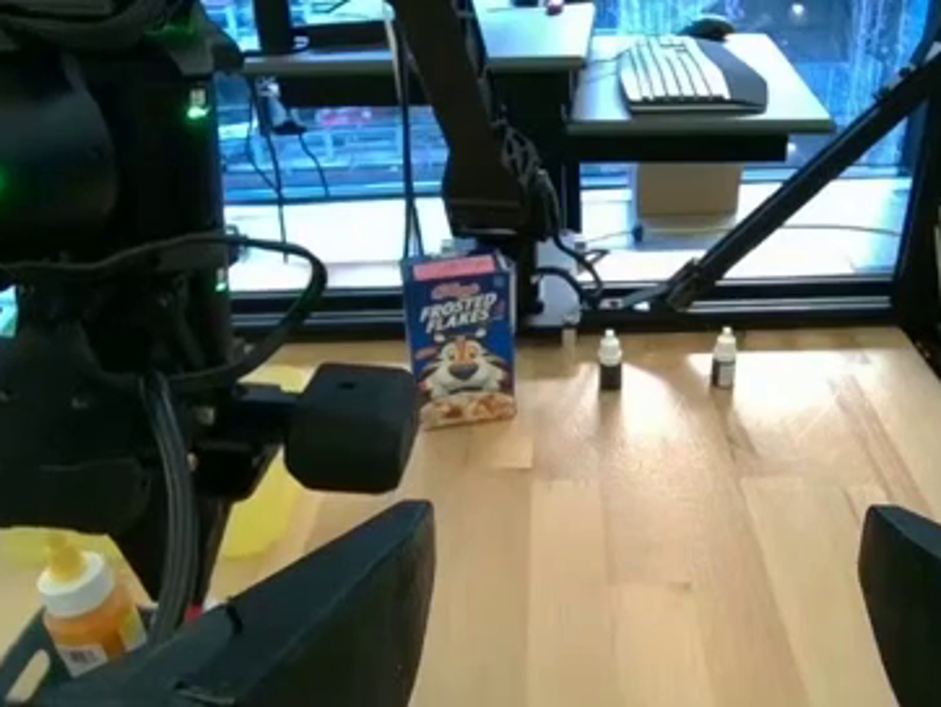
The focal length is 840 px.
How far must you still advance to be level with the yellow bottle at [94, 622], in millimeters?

217 mm

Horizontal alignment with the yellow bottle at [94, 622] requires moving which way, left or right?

left

